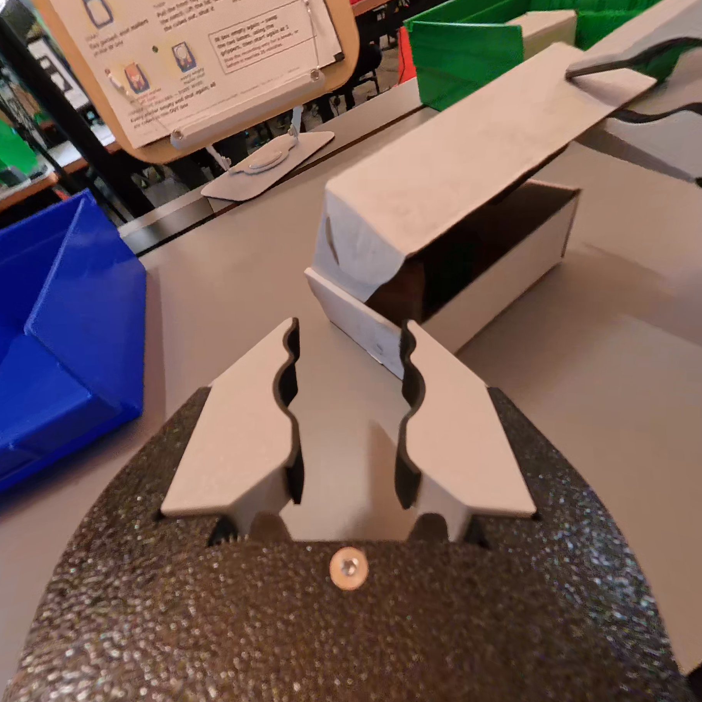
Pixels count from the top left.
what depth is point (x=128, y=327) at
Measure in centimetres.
30.4 centimetres.
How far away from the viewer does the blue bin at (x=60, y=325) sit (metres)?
0.210 metres.
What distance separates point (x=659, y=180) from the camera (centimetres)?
25.9 centimetres.
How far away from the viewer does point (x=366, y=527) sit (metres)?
0.162 metres.
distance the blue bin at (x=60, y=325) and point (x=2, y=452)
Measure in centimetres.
9.4 centimetres.
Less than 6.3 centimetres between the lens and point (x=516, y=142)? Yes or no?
No.
